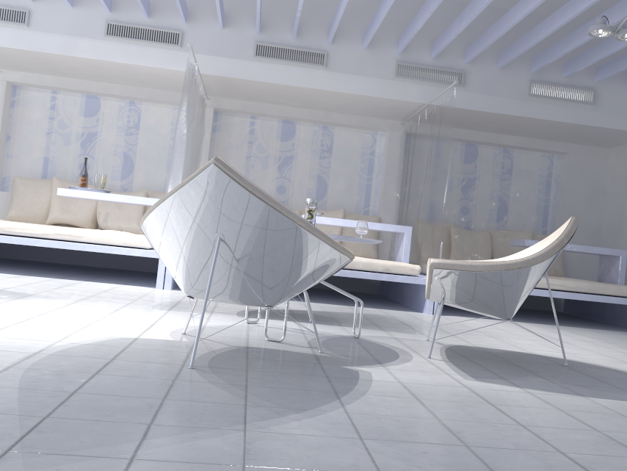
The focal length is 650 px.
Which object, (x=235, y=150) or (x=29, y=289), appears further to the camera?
(x=235, y=150)

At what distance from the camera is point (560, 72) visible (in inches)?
260

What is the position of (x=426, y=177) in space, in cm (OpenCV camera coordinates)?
(107, -54, 607)

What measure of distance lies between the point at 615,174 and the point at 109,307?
20.1 feet

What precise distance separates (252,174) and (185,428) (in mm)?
6029

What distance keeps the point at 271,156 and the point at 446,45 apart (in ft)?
8.01

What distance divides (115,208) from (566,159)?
17.1ft

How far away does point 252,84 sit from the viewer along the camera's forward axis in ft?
21.3

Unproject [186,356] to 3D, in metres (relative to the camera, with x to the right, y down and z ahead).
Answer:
(-0.49, 0.46, 2.53)

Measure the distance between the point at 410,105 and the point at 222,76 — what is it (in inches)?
75.2

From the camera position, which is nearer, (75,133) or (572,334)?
(572,334)

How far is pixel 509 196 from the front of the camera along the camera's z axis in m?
7.78

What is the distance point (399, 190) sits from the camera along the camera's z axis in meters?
7.17

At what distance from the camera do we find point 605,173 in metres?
7.69

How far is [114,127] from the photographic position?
7351 mm

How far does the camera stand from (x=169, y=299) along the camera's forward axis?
4.53m

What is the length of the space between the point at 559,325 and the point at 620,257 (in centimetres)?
128

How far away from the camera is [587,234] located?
7660 millimetres

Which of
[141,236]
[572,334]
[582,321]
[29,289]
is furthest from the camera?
[582,321]

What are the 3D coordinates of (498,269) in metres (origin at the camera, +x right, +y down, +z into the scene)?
(0.84, 0.15, 2.92)

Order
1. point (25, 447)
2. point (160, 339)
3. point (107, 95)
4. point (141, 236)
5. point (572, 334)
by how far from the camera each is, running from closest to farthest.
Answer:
point (25, 447) < point (160, 339) < point (572, 334) < point (141, 236) < point (107, 95)

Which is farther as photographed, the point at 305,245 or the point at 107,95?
the point at 107,95

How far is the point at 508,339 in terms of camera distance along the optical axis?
4.16 m
